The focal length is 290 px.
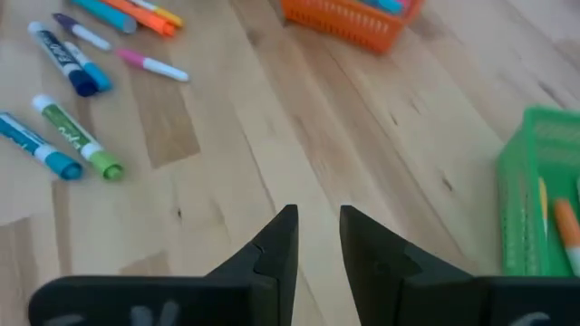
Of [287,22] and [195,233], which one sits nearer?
[195,233]

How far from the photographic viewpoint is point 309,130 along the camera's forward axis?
0.28 m

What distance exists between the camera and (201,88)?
0.986 feet

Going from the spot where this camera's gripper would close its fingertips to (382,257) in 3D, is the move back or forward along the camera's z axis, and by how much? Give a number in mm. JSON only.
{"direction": "back", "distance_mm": 42}

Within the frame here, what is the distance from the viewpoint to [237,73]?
0.31 m

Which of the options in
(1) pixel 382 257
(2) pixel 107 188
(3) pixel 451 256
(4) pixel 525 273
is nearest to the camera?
(1) pixel 382 257

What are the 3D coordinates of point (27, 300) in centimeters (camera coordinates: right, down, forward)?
(-19.9, 10.3, 22.0)

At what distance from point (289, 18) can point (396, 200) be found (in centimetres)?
23.4

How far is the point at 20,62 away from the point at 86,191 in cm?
18.8

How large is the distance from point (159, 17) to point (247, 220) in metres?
0.25

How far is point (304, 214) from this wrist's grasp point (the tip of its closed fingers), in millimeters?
138

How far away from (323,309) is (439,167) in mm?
158

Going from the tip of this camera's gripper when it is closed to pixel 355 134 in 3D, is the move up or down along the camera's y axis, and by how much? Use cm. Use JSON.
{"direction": "up", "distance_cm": 4.7}

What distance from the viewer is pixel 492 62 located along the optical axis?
12.22 inches

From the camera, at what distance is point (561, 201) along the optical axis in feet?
0.79

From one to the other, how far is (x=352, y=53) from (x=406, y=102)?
8.1 centimetres

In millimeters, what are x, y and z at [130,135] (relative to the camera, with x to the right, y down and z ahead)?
(-154, -28, 279)

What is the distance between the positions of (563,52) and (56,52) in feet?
1.75

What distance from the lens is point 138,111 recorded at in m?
0.29

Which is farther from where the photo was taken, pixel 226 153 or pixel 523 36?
pixel 523 36

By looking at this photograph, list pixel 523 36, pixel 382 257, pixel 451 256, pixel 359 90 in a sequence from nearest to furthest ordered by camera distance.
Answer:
pixel 382 257 → pixel 451 256 → pixel 359 90 → pixel 523 36

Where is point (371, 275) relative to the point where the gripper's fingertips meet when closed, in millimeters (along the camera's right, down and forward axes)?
(9, 10, -35)

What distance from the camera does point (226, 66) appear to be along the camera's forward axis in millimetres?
312

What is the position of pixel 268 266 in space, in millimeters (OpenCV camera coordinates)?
(-5, 22, 62)

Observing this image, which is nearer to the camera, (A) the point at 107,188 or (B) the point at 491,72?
(A) the point at 107,188

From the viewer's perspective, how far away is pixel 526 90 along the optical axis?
29.5 centimetres

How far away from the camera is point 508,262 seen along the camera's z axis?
21.8 cm
